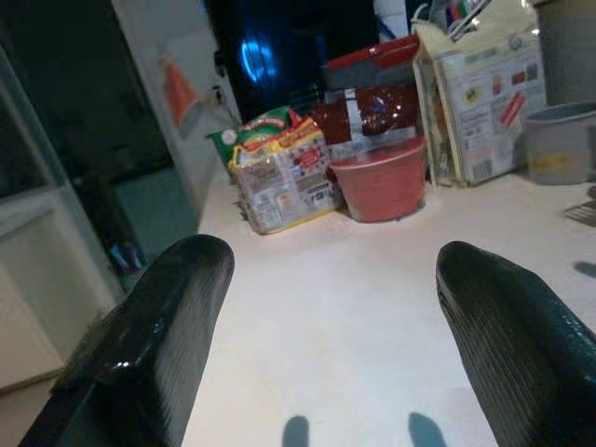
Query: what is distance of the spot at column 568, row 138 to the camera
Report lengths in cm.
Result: 41.5 centimeters.
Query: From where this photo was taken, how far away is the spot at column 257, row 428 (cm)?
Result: 23.5 centimeters.
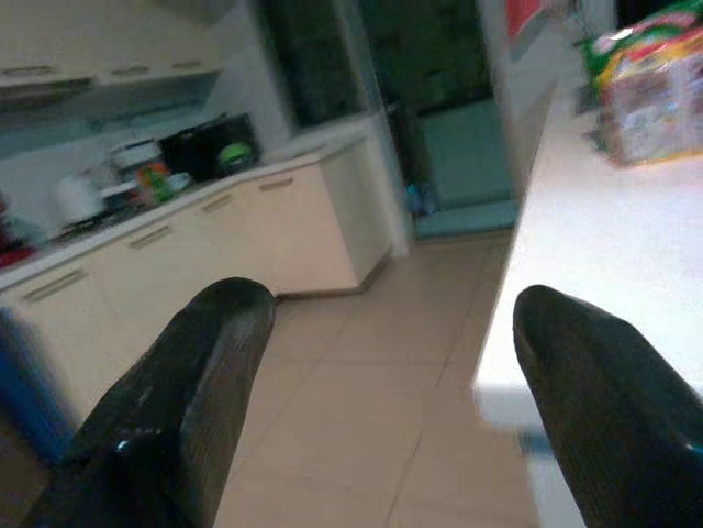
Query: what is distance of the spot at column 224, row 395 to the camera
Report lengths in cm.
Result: 7.4 centimeters.
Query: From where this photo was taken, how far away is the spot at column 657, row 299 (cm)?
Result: 29.8 centimeters.
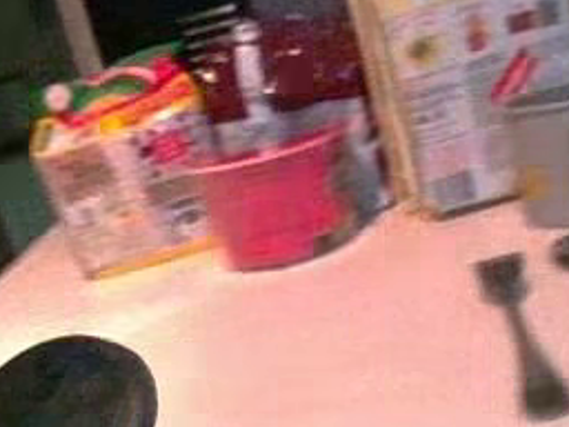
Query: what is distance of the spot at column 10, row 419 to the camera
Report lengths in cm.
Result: 7.8 centimeters.
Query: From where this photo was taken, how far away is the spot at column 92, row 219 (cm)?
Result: 75.0 centimeters.
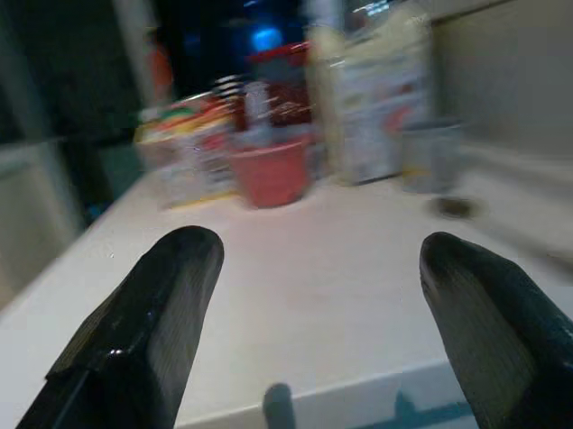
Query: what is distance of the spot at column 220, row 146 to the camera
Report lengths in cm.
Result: 58.6 centimeters.
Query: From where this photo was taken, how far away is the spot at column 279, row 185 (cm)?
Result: 50.6 centimeters.
